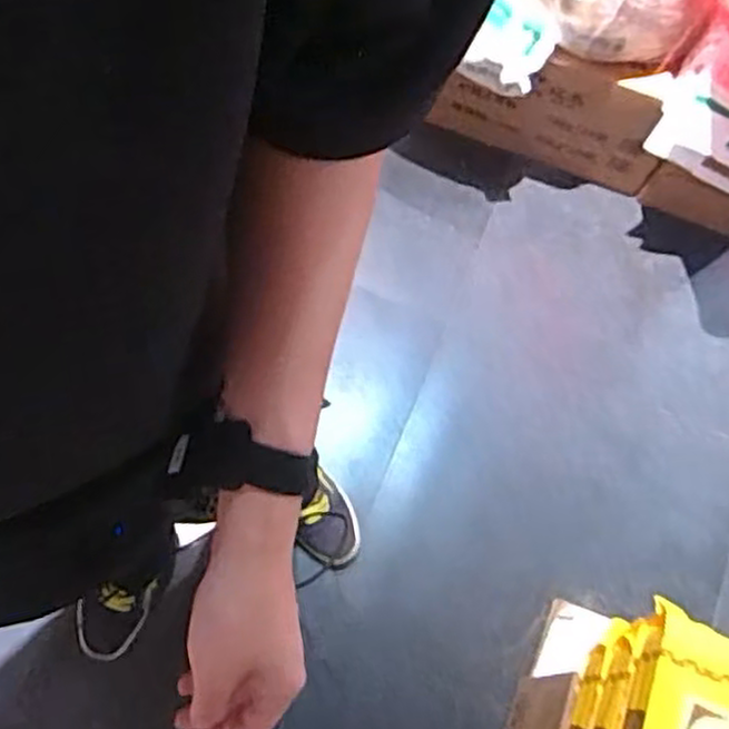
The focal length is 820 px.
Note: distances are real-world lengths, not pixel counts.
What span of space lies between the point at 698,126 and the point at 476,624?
0.904m

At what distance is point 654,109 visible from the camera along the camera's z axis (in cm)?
151.5

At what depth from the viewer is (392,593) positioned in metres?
1.393

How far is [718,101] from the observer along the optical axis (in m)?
1.418

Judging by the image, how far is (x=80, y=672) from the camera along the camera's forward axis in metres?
1.321

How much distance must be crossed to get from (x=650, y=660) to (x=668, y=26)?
1.025m

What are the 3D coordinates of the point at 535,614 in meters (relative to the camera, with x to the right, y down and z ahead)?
(0.278, 0.428, 1.422)

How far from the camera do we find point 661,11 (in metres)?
1.408

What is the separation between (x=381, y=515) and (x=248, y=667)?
3.414ft

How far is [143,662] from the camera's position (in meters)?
1.361

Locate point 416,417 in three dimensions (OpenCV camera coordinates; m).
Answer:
(0.083, 0.102, 1.527)

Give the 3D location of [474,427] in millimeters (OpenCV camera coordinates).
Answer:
(188, 121, 1540)

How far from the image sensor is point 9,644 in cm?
129.2

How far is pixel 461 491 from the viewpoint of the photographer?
1494 millimetres

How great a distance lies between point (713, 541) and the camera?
58.46 inches
